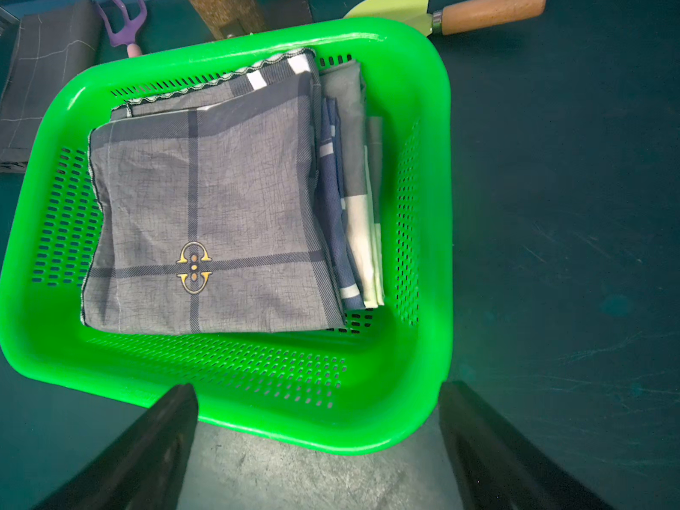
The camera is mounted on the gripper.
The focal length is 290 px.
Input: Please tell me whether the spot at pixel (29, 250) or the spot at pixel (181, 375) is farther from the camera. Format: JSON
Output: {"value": "spot at pixel (29, 250)"}
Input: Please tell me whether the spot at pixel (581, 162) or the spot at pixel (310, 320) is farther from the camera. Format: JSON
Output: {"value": "spot at pixel (581, 162)"}
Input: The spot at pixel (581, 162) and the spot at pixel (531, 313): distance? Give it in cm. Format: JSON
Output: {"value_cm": 13}
